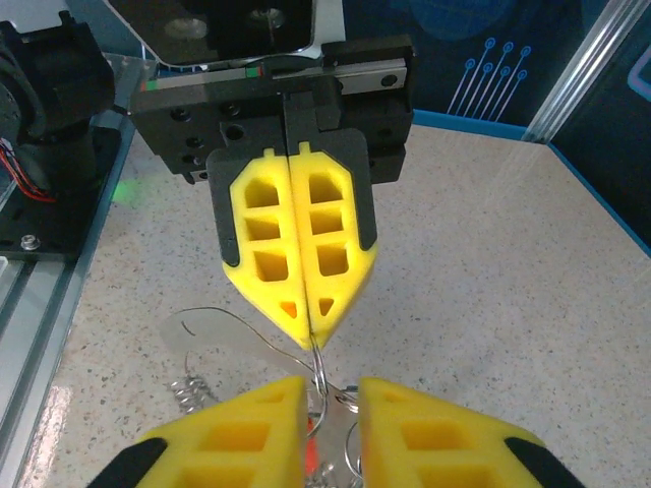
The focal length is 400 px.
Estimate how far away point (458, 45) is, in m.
0.68
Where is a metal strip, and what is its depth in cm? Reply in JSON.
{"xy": [617, 17], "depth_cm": 65.4}
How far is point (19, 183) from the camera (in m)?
0.34
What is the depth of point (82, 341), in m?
0.29
